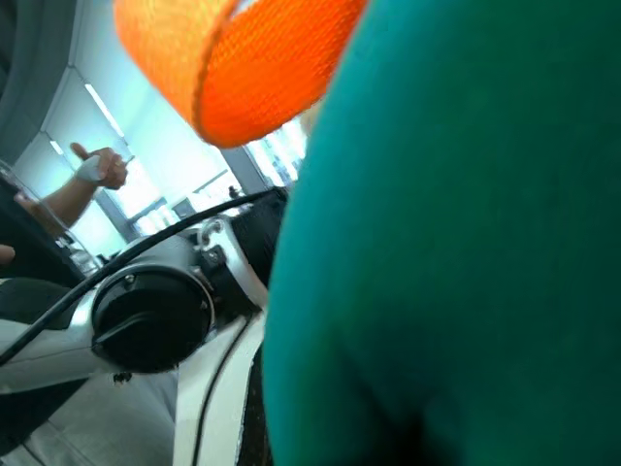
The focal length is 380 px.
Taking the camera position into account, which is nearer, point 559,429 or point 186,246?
point 559,429

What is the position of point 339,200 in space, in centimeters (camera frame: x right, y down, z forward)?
(0.5, -0.5, 5.5)

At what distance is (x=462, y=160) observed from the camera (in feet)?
0.16

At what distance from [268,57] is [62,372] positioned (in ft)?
0.83

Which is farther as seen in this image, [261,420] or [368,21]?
[261,420]

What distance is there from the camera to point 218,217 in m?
0.23

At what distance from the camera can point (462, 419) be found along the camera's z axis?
57 millimetres

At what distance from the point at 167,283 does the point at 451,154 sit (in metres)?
0.20

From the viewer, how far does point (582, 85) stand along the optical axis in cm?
4.6

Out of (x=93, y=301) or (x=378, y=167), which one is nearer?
(x=378, y=167)

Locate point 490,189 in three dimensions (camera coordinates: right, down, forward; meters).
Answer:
(0.024, -0.006, 0.049)

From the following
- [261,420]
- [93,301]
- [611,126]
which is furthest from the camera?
[93,301]

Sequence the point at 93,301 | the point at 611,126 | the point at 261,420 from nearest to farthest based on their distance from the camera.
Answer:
the point at 611,126 < the point at 261,420 < the point at 93,301

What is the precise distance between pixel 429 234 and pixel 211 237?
0.19 m

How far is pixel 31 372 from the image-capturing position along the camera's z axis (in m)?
0.24

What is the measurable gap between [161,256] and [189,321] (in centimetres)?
4.2

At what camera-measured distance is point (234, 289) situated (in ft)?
0.78

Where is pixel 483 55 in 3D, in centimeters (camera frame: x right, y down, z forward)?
(2.3, -2.3, 4.9)

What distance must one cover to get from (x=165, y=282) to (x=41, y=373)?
11.5 cm

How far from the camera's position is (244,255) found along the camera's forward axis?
224 mm

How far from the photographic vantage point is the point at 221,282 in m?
0.23

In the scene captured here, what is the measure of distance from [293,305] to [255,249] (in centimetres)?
16.8

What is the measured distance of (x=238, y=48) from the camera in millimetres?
83
